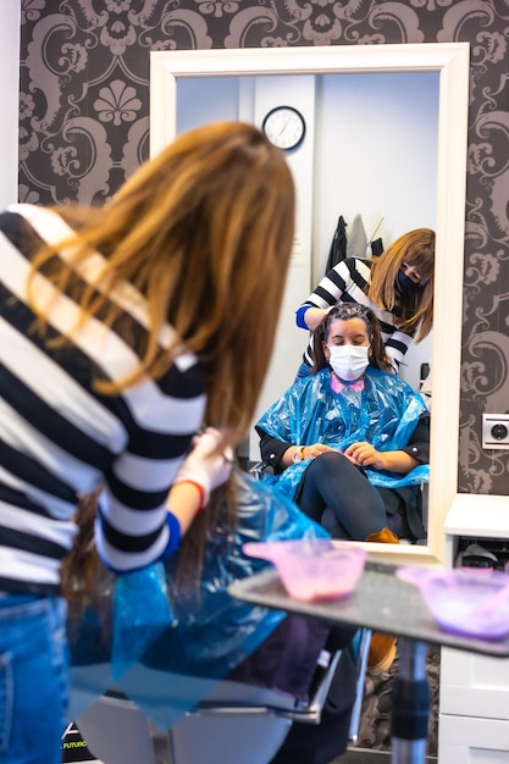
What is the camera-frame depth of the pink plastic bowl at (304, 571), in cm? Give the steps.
Opposite edges: (244, 553), (366, 553)
True size parallel to the image plane ≈ 16.3 cm
Size in pixels = 366 − 244 = 122 px
Focal length ≈ 930 px
Depth = focal length × true size ÷ size in pixels = 930 × 16.3 ÷ 122 = 124.3 cm
